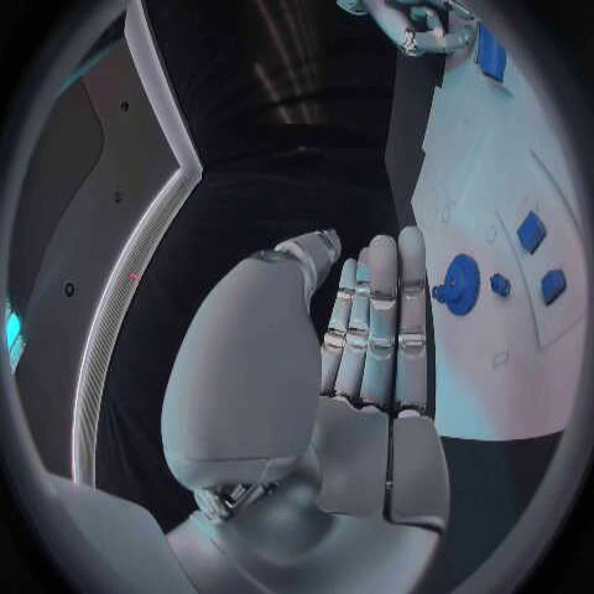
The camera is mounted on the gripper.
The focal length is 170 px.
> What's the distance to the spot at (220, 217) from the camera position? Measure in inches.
I'd estimate 39.9 in.
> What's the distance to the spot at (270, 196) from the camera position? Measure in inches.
I'd estimate 38.5 in.
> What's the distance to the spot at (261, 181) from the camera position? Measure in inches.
I'd estimate 41.5 in.
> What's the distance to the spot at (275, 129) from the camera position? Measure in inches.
I'd estimate 37.8 in.
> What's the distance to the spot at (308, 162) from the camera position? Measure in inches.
I'd estimate 40.2 in.
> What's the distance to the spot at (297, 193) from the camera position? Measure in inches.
I'd estimate 36.7 in.
